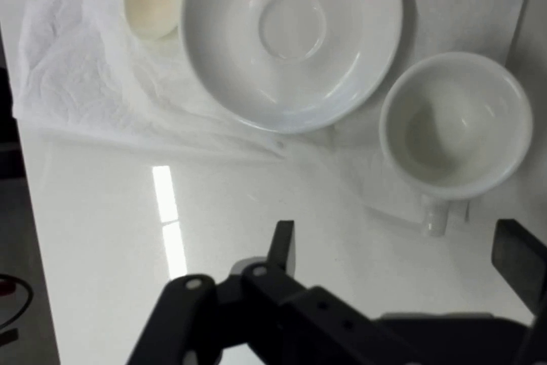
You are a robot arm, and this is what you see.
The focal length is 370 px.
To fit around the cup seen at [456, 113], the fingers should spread 6.9cm.
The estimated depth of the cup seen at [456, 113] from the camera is 19.4cm.
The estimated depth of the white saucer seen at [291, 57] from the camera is 20.5cm.
